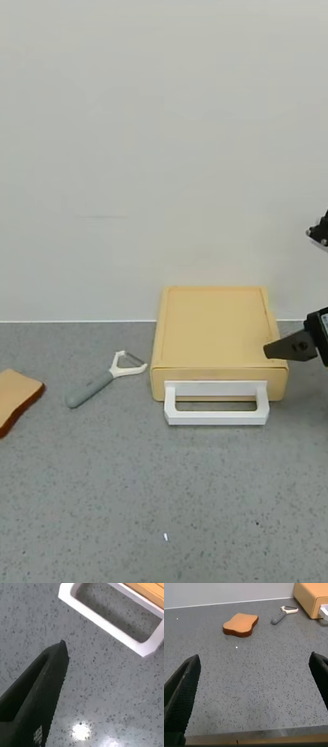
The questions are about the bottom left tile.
(1) Are the camera and the handle near 117,608 separated by more than 0.8 meters? Yes or no?
Solution: no
(2) depth of pixel 15,733
Answer in metres. Number only.
Solution: 0.071
(3) Check which of pixel 25,637 and pixel 124,682 is farther from the camera.
Solution: pixel 25,637
(4) Distance of pixel 121,744 from the lens, in metres? Number only.
Solution: 0.299
(5) Does the gap between the lens and pixel 126,661 exceed 0.16 meters? Yes or no?
Solution: yes
(6) How far is pixel 85,736 from me, looking through this camera, in metres? Number only.
Solution: 0.316
(7) Estimate how far from the lens pixel 163,603 is. Answer in metres. Number only.
Solution: 0.229
